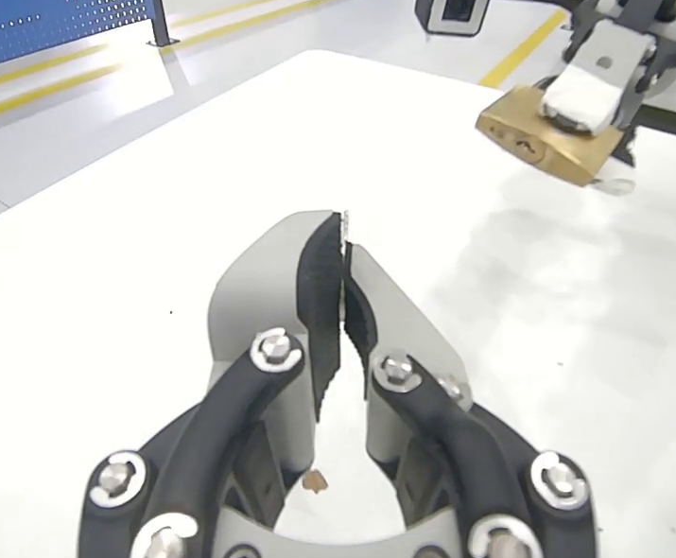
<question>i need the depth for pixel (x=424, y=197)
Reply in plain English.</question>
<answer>Seen from the camera, pixel (x=424, y=197) lies at a depth of 42.5 cm.</answer>
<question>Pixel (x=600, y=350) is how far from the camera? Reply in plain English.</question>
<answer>From where the picture was taken, pixel (x=600, y=350) is about 30.4 cm away.</answer>
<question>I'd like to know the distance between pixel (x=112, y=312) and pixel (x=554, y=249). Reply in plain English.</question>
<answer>The estimated distance from pixel (x=554, y=249) to pixel (x=112, y=312) is 34.9 cm.</answer>
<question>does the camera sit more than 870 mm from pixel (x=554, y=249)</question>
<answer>no</answer>
